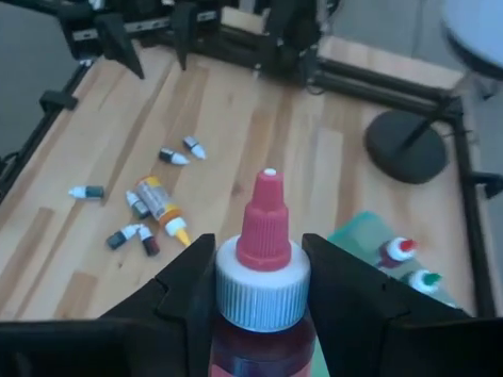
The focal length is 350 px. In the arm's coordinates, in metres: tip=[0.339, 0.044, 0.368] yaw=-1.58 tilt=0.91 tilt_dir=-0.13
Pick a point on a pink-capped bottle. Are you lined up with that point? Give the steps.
Pink-capped bottle: pixel (262, 265)
Going straight down, the gripper lands at: (259, 245)
Gap right in the image ≈ -0.004 m
Gap up in the image ≈ -0.012 m
Image right, in the arm's axes = (cos(yaw), sin(yaw)) = (cos(-1.58), sin(-1.58)) = (-0.009, -1.000)
Image up, in the arm's axes = (-sin(yaw), cos(yaw)) = (1.000, -0.009)
Move = gap right × image right + gap up × image up = -0.004 × (-0.009, -1.000) + (-0.012) × (1.000, -0.009) = (-0.012, 0.004) m
Goal = tip + move = (0.339, 0.044) + (-0.012, 0.004) = (0.327, 0.048) m
Length of the move = √((-0.012)² + 0.004²) = 0.013 m
Lined up (within 0.02 m)? 0.013 < 0.02, so yes
